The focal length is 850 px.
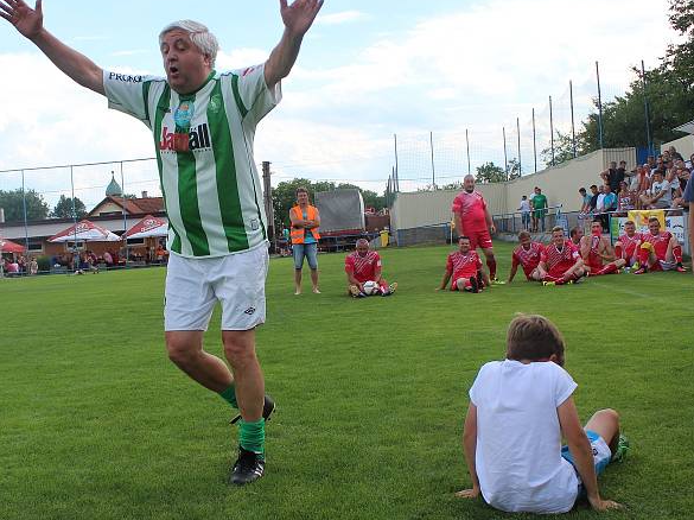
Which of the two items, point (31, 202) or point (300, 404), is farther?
point (31, 202)

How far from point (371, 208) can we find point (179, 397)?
2674 inches

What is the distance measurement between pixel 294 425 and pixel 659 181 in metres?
18.6

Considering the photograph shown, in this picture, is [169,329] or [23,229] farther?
[23,229]

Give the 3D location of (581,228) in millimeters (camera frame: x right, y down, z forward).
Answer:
(6536, -869, 23829)

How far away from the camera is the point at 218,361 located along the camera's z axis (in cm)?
476

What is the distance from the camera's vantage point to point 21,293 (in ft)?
77.7

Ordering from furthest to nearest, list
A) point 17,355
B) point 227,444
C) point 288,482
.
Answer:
point 17,355 → point 227,444 → point 288,482

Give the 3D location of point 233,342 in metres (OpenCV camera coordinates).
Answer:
(-0.59, 0.43, 4.38)

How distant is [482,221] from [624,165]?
18229 mm

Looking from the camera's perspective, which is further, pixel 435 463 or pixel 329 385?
pixel 329 385

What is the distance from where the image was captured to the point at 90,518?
370 cm

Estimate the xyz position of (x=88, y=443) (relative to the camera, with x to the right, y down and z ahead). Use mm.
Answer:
(-1584, 1122, 5107)

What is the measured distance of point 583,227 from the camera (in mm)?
23752

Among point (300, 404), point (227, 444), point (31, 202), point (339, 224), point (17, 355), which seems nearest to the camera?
point (227, 444)

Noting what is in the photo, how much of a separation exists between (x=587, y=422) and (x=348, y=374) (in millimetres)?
2831

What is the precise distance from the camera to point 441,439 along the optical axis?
4.78 m

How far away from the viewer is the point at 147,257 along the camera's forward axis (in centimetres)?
4905

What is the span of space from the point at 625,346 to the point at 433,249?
28222 mm

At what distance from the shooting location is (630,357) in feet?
23.2

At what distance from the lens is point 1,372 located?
8.26 m

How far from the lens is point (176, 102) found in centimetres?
443

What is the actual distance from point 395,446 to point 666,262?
44.5 feet
